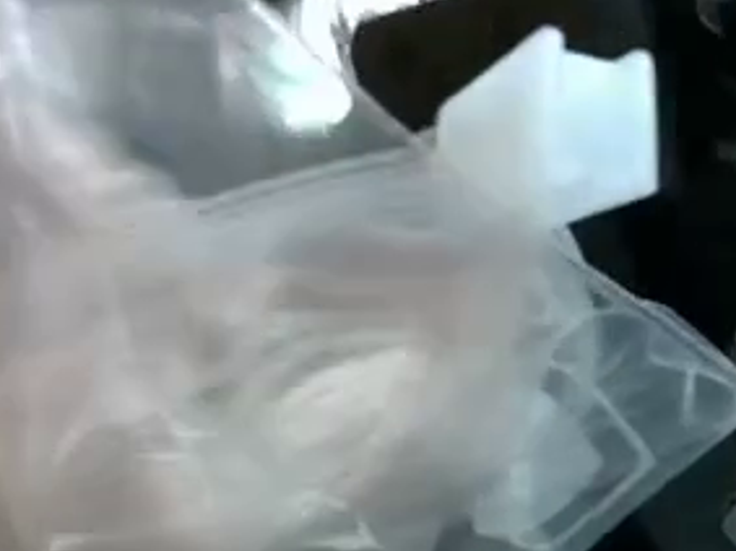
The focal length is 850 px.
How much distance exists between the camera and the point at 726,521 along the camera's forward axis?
0.07 metres

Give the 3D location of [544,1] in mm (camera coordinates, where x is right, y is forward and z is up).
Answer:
(22, 103, 34)

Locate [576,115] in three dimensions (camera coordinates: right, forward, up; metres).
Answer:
(0.023, 0.092, 0.018)

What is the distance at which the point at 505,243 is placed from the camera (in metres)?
0.09

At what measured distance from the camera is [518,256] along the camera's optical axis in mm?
86

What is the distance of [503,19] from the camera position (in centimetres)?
10.8

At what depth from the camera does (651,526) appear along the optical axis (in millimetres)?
67

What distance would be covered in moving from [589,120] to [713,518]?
0.05m

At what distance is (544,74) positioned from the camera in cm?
9.3

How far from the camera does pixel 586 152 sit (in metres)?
0.09

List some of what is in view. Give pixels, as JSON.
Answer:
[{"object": "plastic bag", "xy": [157, 323]}]

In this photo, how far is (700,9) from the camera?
9.4cm
